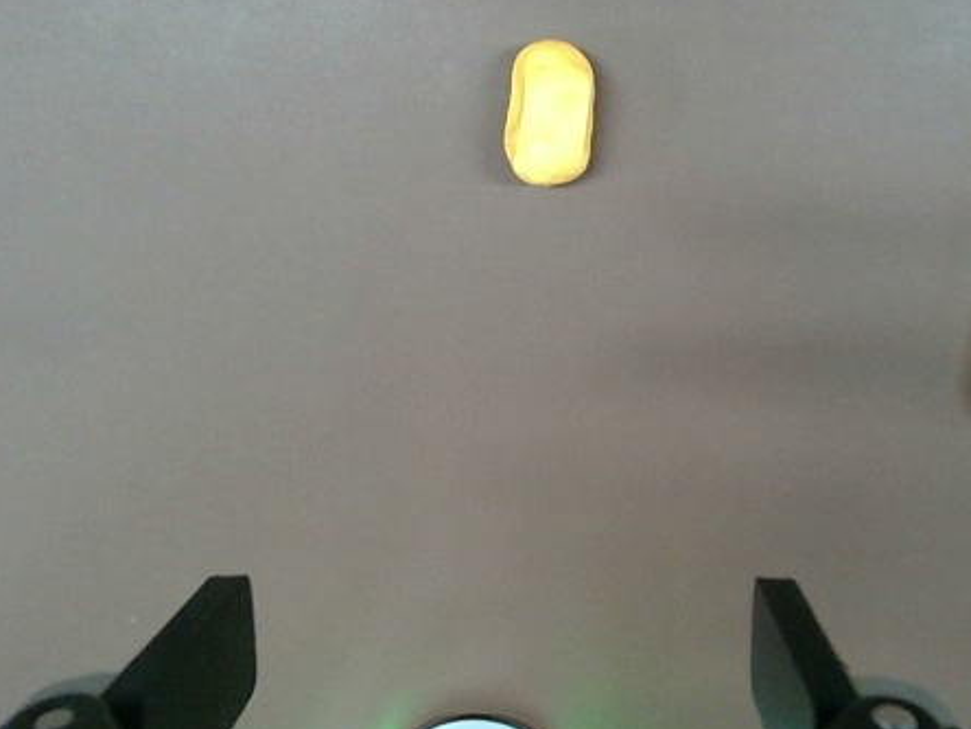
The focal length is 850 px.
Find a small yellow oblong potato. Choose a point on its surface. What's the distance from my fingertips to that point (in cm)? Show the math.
Where the fingertips would meet: pixel (504, 634), depth ≈ 16.4 cm
Small yellow oblong potato: pixel (554, 75), depth ≈ 53.4 cm
Ahead = object depth - fingertip depth = 53.4 - 16.4 = 37.0 cm
Right of the fingertips ≈ 0.8 cm
Down from the fingertips ≈ -21.2 cm
Distance = sqrt(ahead^2 + right^2 + down^2) = sqrt(37.0^2 + 0.8^2 + (-21.2)^2) = 42.7 cm
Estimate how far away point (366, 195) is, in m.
0.596
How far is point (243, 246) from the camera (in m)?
0.605
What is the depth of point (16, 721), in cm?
10.5
